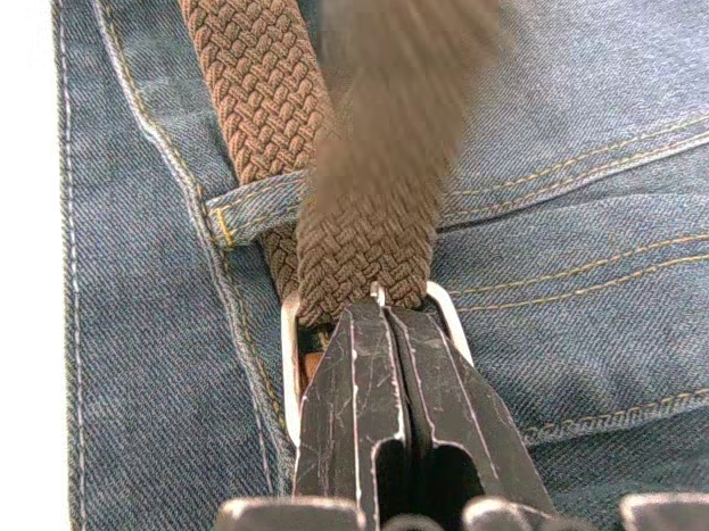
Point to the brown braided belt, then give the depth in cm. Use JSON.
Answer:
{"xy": [256, 92], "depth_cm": 11.1}

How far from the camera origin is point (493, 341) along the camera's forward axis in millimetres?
101

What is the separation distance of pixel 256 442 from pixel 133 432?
2.6 centimetres

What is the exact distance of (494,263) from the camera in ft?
0.362

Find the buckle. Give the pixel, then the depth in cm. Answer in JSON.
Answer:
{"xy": [293, 334], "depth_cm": 9.5}

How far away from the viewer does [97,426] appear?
92 millimetres

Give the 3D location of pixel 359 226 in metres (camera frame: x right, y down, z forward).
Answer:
(0.001, -0.008, 0.098)

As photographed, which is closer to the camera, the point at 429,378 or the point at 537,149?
the point at 429,378

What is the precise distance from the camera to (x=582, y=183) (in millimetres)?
125

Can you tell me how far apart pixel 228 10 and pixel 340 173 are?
56 millimetres

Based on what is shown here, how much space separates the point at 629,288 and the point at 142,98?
0.137 metres

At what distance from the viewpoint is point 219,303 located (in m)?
0.105

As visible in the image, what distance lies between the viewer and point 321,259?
0.320 feet

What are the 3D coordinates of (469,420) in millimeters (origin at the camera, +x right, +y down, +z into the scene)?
(16, 21, 61)

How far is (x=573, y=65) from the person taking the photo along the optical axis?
0.147m

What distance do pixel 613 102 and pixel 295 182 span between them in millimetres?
107

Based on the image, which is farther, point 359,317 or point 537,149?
point 537,149

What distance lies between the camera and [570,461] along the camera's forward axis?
0.092 m

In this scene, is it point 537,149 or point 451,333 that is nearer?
point 451,333
